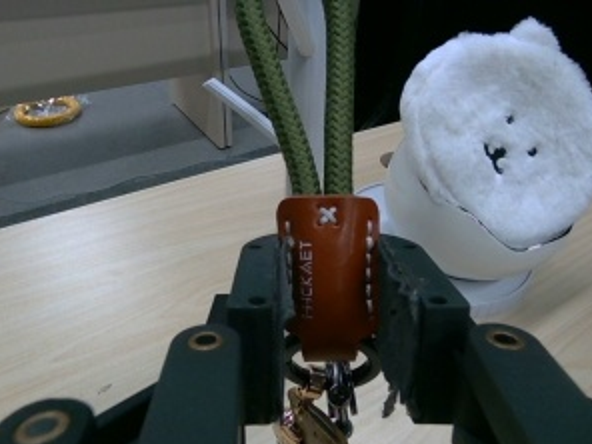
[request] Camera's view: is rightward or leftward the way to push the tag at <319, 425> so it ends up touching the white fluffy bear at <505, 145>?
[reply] Rightward
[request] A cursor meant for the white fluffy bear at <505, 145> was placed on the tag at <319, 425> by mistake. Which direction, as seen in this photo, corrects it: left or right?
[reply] Right
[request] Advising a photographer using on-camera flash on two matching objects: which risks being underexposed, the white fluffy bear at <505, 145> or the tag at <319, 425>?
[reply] The white fluffy bear
